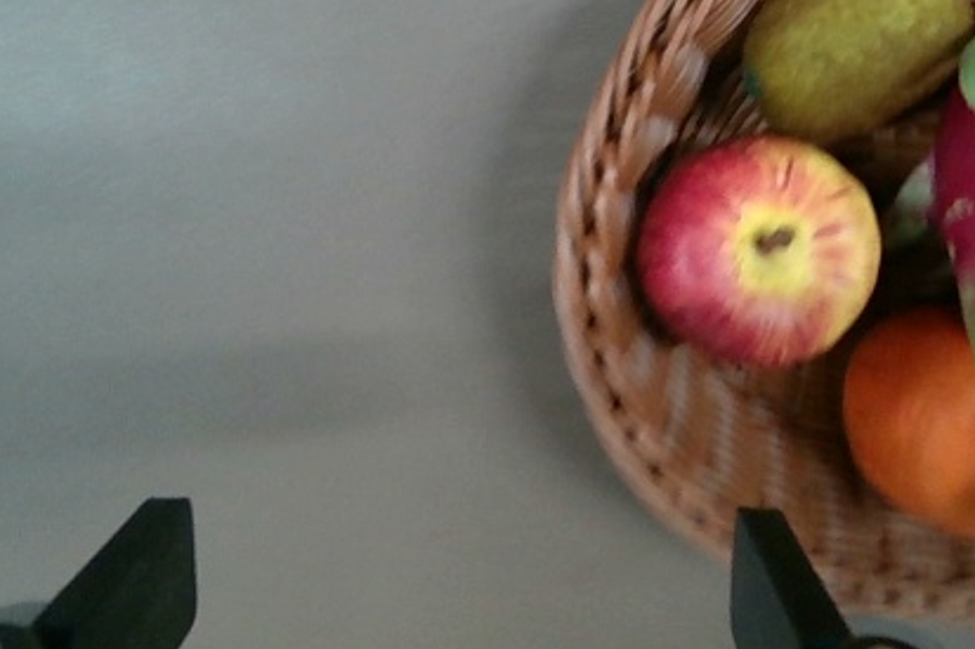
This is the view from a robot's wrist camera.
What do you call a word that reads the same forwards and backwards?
A palindrome
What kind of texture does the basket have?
Woven, like wicker
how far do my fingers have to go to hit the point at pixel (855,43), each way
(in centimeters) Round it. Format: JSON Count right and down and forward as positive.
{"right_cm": 11, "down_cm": -10, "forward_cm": 11}
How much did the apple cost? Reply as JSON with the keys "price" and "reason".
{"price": null, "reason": "I can't tell what the apple cost from a photo, and no price is shown."}
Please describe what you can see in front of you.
A brown wicker basket sits on a plain grey surface, on the right side of my view. It holds a red and yellow apple, a round orange fruit, a greenish-yellow item and part of something magenta and green. Two dark gripper fingers show at the bottom of the view.
